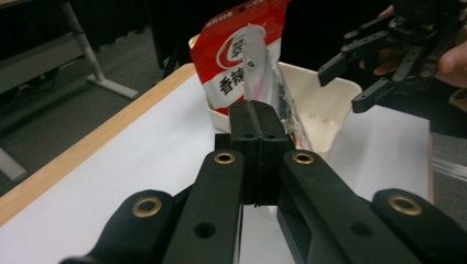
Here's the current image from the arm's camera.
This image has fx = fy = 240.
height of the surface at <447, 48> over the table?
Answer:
0.207 metres
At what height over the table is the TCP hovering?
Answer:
0.242 metres
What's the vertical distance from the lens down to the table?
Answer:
0.314 metres
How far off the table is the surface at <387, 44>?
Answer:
0.192 metres
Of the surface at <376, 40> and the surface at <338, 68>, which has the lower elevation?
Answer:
the surface at <338, 68>
